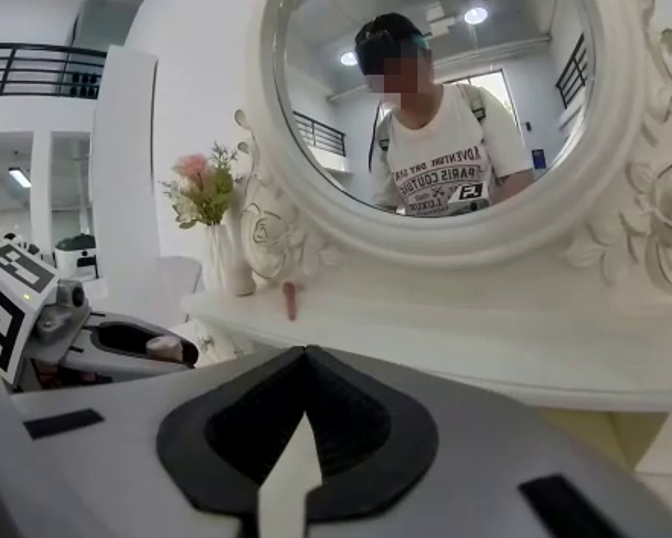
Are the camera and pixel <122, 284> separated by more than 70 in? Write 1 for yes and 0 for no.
0
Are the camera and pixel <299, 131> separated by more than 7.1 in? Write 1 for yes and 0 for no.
1
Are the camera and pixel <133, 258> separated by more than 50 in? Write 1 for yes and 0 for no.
0
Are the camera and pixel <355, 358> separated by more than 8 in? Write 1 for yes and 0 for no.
0
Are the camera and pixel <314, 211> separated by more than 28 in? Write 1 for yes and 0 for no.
0
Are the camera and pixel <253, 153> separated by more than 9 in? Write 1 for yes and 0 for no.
1
